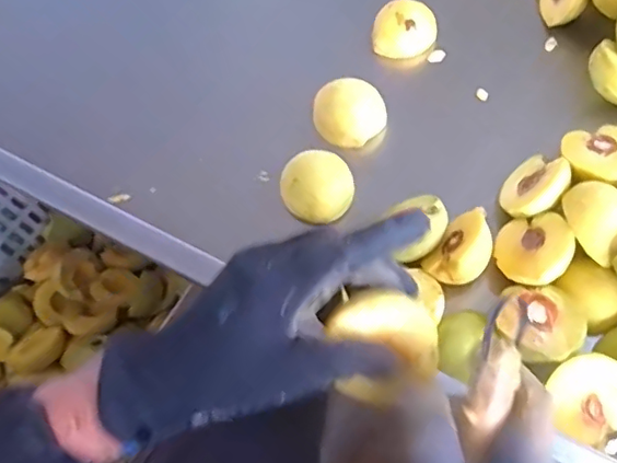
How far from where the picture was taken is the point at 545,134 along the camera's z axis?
1.996 feet

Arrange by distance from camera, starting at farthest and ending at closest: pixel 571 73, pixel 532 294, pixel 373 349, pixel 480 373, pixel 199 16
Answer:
pixel 199 16
pixel 571 73
pixel 532 294
pixel 373 349
pixel 480 373

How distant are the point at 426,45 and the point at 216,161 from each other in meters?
0.824

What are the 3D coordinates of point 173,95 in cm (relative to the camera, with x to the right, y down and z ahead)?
(-25.2, -26.5, 132.3)

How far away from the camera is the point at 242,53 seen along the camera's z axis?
1345 millimetres

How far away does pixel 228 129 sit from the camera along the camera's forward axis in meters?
1.384

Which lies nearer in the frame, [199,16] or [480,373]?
[480,373]

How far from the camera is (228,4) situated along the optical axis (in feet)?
4.190

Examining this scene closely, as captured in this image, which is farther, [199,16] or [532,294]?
[199,16]

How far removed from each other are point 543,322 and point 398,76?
30.8 centimetres

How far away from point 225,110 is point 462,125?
80.8cm

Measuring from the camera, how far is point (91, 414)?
33.0 centimetres

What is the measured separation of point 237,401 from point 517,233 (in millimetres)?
262

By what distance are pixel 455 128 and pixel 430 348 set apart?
1.148 ft

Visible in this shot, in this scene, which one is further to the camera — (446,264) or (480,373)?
(446,264)

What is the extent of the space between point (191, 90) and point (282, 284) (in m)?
1.090

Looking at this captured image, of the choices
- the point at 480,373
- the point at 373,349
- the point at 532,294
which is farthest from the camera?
the point at 532,294

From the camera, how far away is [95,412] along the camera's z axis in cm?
33.0

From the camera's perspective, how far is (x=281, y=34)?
133.7 centimetres

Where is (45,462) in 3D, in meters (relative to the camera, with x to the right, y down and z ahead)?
(-0.121, 0.110, 0.326)

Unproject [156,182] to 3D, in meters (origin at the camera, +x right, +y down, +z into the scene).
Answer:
(-0.271, -0.091, 1.262)

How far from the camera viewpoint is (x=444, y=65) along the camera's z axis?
0.616 m

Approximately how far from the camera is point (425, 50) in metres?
0.611
